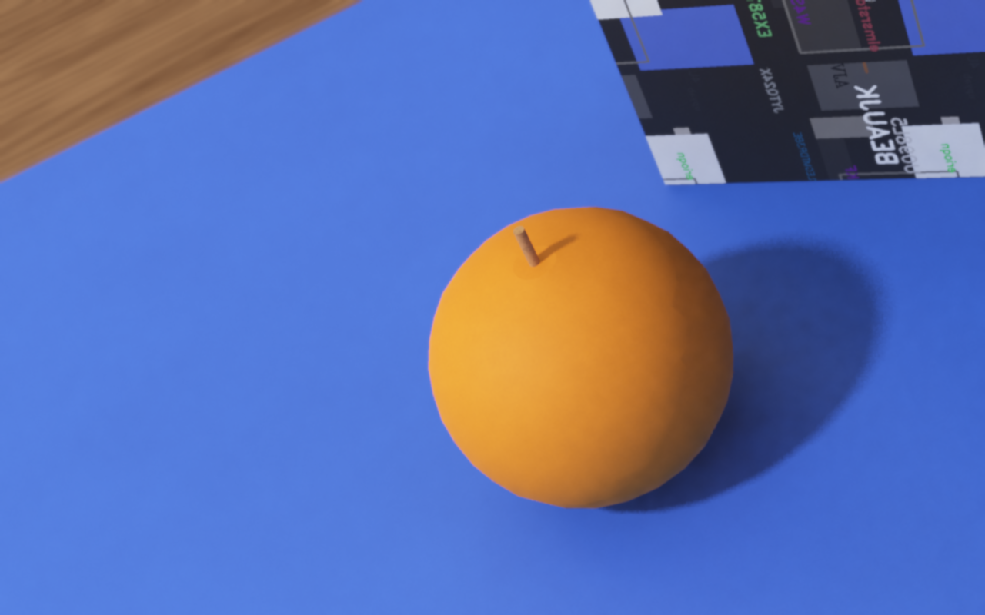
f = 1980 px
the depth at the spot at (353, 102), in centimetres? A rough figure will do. 60
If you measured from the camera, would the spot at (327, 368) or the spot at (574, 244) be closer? spot at (574, 244)
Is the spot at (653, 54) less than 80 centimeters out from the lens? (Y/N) Y
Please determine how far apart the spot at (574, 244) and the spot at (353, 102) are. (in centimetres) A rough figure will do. 19
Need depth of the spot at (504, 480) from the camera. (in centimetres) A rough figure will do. 43
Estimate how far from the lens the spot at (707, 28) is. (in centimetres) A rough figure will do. 47
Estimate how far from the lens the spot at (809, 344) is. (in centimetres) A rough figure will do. 47
